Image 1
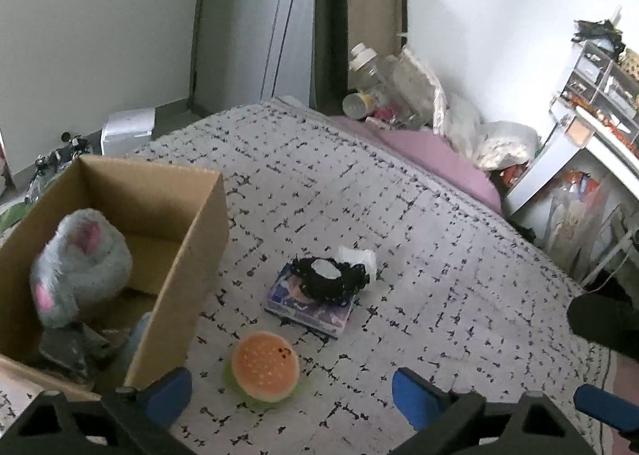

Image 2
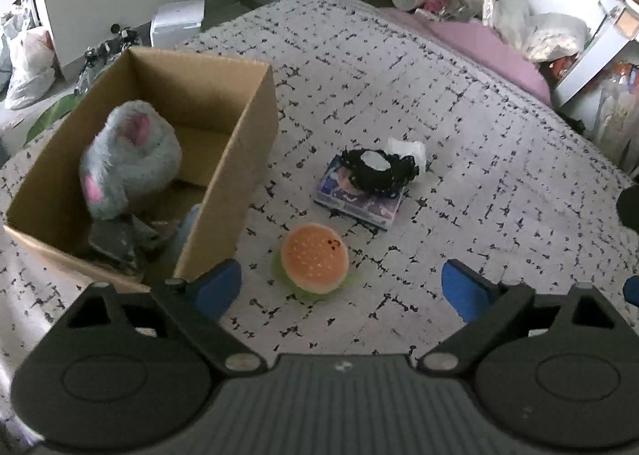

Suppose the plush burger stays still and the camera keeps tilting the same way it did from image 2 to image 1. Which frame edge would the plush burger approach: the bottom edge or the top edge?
the bottom edge
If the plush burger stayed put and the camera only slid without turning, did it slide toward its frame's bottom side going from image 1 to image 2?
yes
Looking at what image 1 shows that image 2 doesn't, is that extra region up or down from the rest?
up
